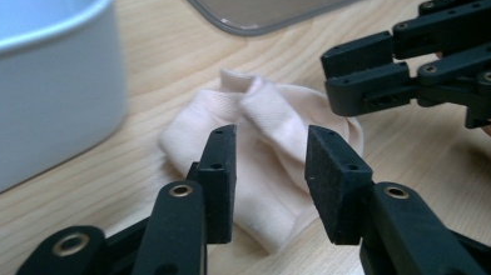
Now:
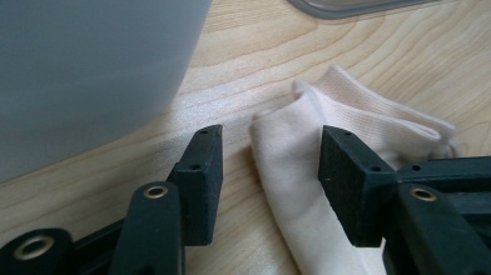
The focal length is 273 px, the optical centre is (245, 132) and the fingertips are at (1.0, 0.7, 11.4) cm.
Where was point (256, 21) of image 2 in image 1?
[192, 51]
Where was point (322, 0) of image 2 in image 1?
[251, 22]
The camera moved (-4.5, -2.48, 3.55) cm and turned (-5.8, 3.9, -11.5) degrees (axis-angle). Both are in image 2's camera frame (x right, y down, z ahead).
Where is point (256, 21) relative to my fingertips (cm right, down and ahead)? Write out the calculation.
In image 1: (192, 51)
Lens distortion: small
Without the rotation = (192, 51) rotated by (5.8, -3.9, 11.5) degrees = (191, 7)
Disparity in x = 191 - 256 = -65 px
Pixels from centre = 191 - 245 = -54 px
Depth = (focal length · move right - pixels from centre · move ahead) / disparity = (273 · (-4.5) - (-54) · 3.55) / (-65) = (-1228.5 - (-191.7)) / (-65) = -1036.8 / (-65) = 16.0 cm
Right of the camera = (x - centre x) · depth / focal length = (256 - 245) · 16.0 / 273 = 0.6 cm
Down from the camera = (y - centre y) · depth / focal length = (21 - 132) · 16.0 / 273 = -6.5 cm
Offset = (right, down, depth) - fingertips = (0.6, -6.5, 16.0) - (1.0, 0.7, 11.4) = (-0.4, -7.2, 4.6) cm
If I closed now, would that point be between the fingertips? no
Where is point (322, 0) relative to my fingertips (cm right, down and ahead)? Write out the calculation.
In image 1: (251, 22)
Lens distortion: small
Without the rotation = (251, 22) rotated by (5.8, -3.9, 11.5) degrees = (258, -9)
Disparity in x = 258 - 322 = -64 px
Pixels from centre = 258 - 245 = 13 px
Depth = (focal length · move right - pixels from centre · move ahead) / disparity = (273 · (-4.5) - 13 · 3.55) / (-64) = (-1228.5 - 46.15) / (-64) = -1274.65 / (-64) = 19.9 cm
Right of the camera = (x - centre x) · depth / focal length = (322 - 245) · 19.9 / 273 = 5.6 cm
Down from the camera = (y - centre y) · depth / focal length = (0 - 132) · 19.9 / 273 = -9.6 cm
Offset = (right, down, depth) - fingertips = (5.6, -9.6, 19.9) - (1.0, 0.7, 11.4) = (4.6, -10.3, 8.5) cm
If I closed now, would that point be between the fingertips? no
